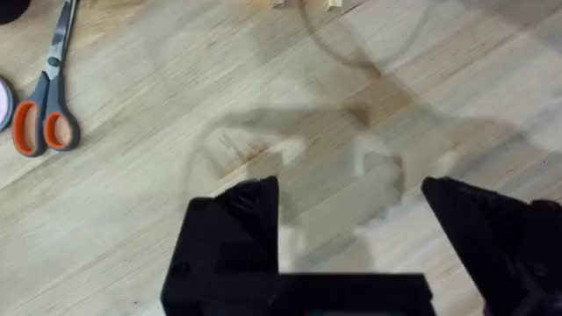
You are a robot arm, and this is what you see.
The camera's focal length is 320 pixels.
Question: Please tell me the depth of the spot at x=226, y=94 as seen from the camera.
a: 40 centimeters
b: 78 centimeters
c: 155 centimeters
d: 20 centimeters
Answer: a

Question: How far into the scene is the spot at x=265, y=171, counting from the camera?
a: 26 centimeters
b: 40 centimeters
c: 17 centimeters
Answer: b

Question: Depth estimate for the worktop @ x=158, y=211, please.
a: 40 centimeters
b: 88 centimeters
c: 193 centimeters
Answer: a

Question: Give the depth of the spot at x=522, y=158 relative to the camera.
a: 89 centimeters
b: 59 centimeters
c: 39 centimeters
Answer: c

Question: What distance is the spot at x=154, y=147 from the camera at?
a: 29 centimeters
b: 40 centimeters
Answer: b

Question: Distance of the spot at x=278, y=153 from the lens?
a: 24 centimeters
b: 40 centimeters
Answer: b

